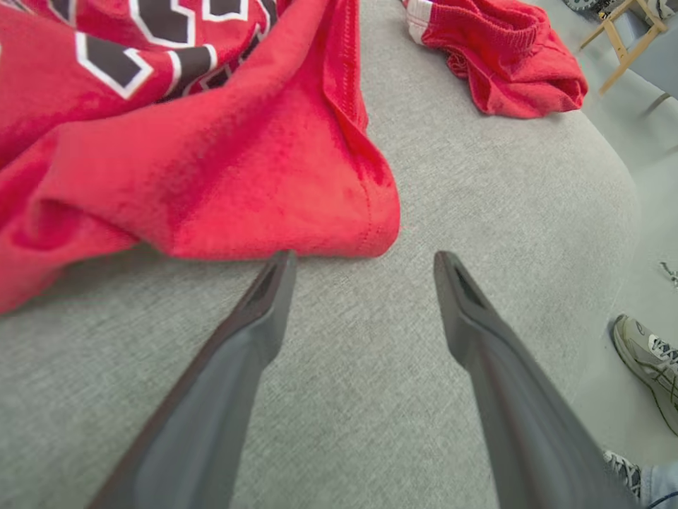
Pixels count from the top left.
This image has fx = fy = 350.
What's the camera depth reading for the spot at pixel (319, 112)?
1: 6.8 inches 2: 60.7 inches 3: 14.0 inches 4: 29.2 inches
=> 1
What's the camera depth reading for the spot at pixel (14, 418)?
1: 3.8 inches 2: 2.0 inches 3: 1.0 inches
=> 1
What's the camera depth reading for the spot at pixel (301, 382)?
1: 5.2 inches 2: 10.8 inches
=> 1
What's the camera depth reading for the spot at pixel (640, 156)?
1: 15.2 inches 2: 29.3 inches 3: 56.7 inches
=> 3
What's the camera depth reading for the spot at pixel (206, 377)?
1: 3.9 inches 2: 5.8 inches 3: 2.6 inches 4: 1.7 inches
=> 3
